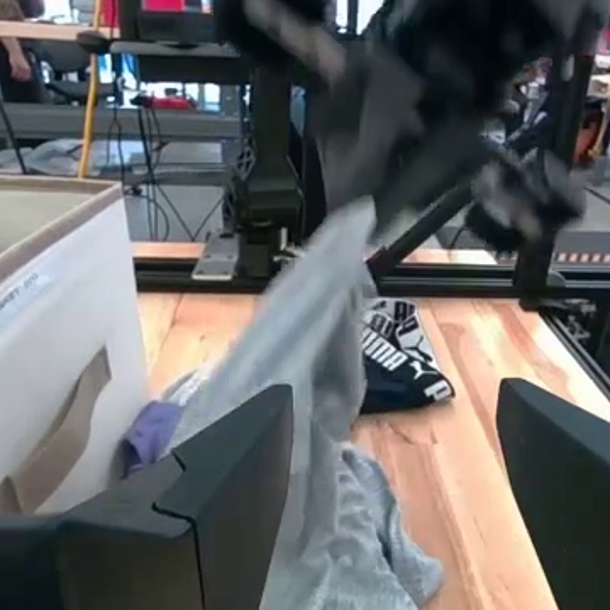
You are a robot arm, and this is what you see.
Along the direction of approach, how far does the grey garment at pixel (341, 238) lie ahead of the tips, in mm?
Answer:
That'd be 110 millimetres.
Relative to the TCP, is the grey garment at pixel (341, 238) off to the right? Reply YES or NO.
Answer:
NO
